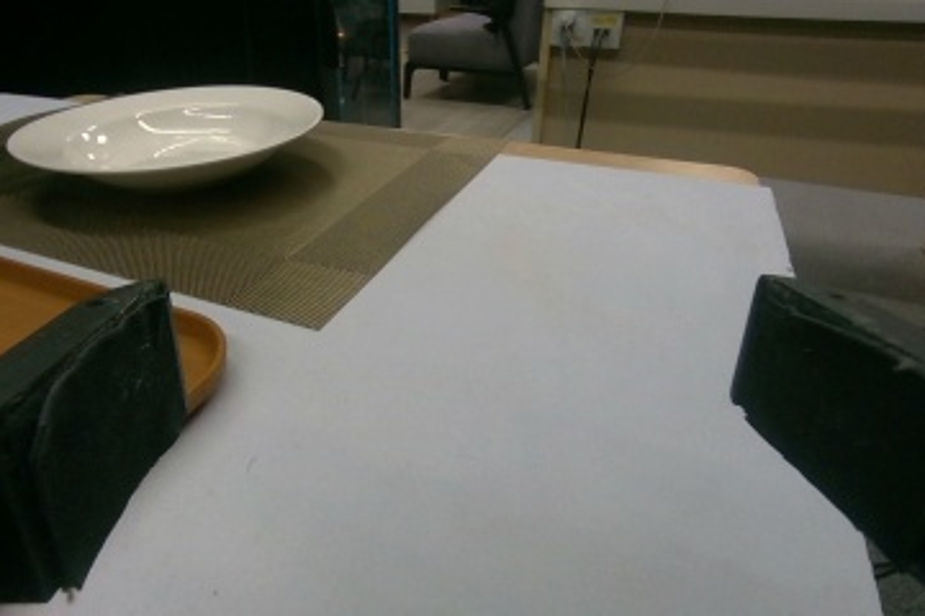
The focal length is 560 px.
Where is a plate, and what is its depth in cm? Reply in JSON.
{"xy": [168, 139], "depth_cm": 45.4}
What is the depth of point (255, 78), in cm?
146.5
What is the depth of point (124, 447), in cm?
7.1
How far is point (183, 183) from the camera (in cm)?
34.5
